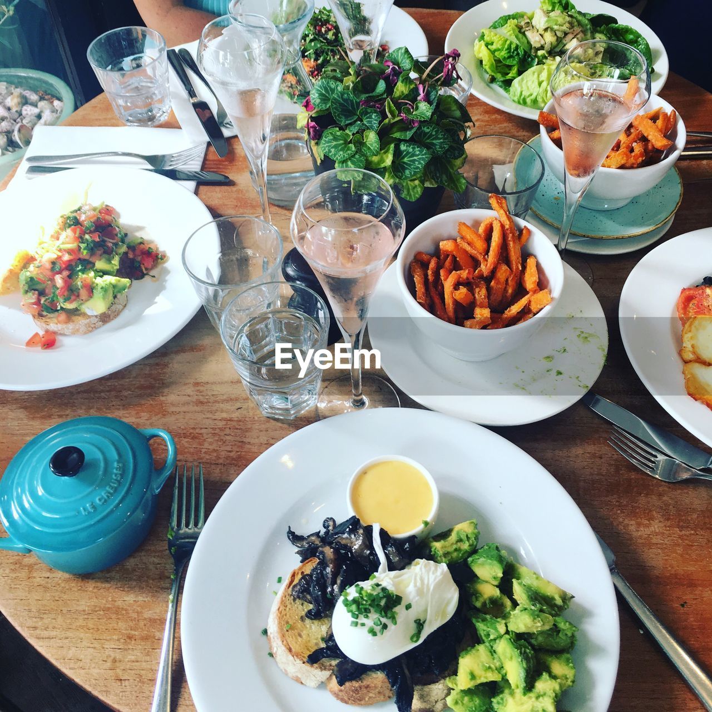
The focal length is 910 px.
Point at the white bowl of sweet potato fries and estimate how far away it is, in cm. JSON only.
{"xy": [478, 280], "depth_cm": 72.5}
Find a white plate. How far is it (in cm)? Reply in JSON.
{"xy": [503, 375], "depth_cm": 74.4}
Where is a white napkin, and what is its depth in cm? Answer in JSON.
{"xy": [109, 143], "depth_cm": 93.5}
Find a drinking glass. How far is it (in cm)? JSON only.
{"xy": [348, 267], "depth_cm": 63.8}
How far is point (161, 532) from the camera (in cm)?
68.2
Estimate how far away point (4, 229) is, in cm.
85.7
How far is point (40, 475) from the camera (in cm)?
63.2
